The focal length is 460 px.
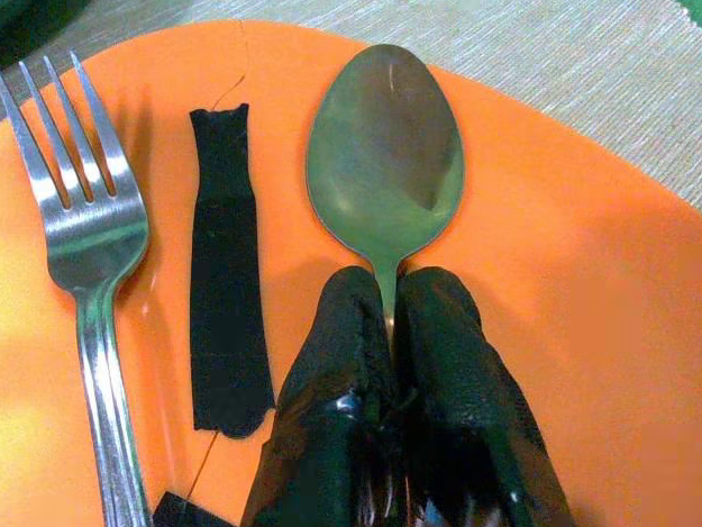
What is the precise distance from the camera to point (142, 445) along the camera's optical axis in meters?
0.10

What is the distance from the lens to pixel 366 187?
0.375 ft

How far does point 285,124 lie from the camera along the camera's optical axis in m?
0.13

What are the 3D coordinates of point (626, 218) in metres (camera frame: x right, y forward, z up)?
(0.070, 0.114, 0.011)

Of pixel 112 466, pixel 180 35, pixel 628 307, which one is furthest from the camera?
pixel 180 35

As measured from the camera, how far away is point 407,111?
0.12 m

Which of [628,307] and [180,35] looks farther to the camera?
[180,35]

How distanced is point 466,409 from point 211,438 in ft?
0.20

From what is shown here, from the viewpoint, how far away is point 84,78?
124mm

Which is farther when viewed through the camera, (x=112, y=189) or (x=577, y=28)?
(x=577, y=28)

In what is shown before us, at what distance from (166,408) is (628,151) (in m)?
0.14

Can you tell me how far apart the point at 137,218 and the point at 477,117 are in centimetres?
9.4

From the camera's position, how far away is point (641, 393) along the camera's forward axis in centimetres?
9.8

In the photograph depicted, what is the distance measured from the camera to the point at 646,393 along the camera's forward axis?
0.322 feet

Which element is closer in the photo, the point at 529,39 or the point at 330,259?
the point at 330,259

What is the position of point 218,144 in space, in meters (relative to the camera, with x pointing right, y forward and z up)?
(-0.038, 0.129, 0.034)

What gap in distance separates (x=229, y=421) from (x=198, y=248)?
44 millimetres

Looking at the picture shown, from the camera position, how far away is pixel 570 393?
99 mm

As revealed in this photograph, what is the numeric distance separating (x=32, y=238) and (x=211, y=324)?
0.177 ft

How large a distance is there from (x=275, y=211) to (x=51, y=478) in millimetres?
75

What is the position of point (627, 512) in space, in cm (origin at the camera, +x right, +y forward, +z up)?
(5.4, 8.8, -4.8)

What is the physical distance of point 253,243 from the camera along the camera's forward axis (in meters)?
0.12

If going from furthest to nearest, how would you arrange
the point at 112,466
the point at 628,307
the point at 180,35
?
the point at 180,35 > the point at 628,307 > the point at 112,466
